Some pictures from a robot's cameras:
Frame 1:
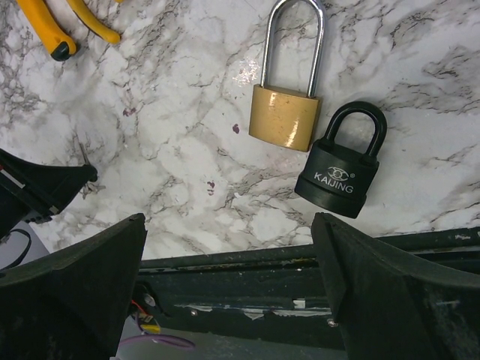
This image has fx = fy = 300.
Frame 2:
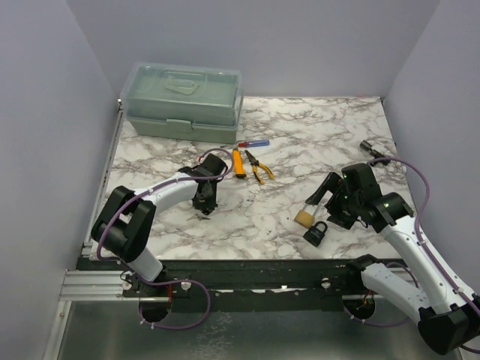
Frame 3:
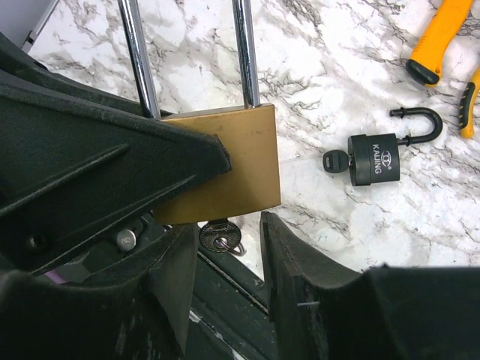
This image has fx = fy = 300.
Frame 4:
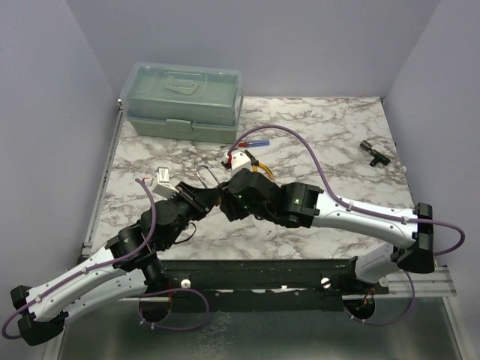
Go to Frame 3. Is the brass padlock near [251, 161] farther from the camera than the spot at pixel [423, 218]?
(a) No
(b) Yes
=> a
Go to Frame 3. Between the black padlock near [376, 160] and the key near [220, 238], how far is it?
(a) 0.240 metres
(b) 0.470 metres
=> a
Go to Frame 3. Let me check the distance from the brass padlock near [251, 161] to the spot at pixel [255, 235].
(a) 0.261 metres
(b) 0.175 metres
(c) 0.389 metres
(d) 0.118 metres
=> a
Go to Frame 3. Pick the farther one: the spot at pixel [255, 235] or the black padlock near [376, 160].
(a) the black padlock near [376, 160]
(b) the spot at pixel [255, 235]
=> b
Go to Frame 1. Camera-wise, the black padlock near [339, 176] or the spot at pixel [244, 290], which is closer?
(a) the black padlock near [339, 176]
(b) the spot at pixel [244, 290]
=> a
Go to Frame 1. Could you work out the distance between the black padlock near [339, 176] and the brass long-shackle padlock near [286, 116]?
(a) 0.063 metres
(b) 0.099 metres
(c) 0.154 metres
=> a
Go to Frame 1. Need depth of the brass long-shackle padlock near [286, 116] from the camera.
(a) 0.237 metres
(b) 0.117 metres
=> a
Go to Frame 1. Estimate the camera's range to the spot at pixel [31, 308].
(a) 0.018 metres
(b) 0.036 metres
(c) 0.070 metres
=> c
